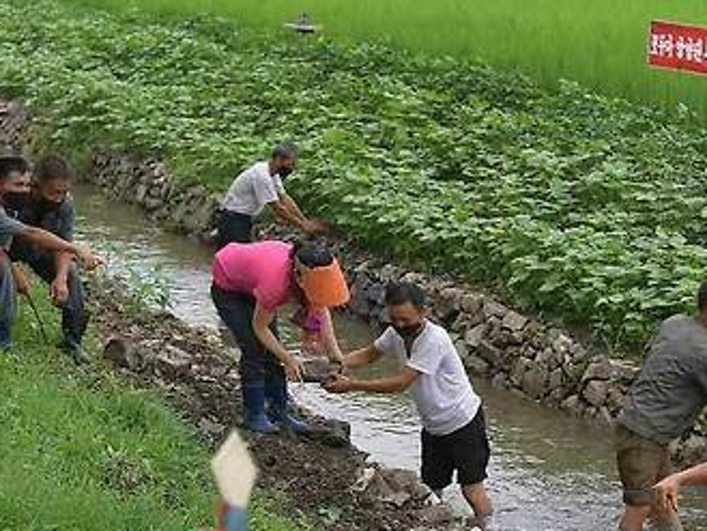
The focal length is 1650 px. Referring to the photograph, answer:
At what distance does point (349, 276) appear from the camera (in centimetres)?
1322

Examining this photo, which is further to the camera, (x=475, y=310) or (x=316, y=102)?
(x=316, y=102)

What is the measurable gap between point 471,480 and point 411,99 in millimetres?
9043

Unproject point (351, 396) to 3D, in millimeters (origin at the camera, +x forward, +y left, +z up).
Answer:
(11101, 14, -884)

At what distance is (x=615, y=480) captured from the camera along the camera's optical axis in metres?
9.42

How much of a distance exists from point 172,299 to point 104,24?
13.1 m

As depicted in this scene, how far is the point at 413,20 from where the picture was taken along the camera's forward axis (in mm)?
23857

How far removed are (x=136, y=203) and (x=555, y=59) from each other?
5.29 m

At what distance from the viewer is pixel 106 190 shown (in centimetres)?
1822

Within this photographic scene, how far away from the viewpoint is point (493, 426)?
10468 millimetres

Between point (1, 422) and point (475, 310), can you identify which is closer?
point (1, 422)

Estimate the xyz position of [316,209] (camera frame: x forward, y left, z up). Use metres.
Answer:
(14.27, 0.31, 0.48)

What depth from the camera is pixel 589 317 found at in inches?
426

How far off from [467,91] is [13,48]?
8893mm

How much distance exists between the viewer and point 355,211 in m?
13.6

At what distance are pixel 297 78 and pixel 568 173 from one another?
640cm

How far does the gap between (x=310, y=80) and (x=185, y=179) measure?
3.49m

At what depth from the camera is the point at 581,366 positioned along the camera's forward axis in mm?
10539

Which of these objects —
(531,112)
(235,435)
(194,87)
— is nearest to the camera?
(235,435)

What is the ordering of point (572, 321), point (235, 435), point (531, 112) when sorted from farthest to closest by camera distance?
point (531, 112)
point (572, 321)
point (235, 435)

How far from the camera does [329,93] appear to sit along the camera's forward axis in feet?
59.8

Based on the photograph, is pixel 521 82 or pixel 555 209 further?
pixel 521 82

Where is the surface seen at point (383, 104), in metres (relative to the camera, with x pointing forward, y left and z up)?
(17.16, -0.31, 1.67)
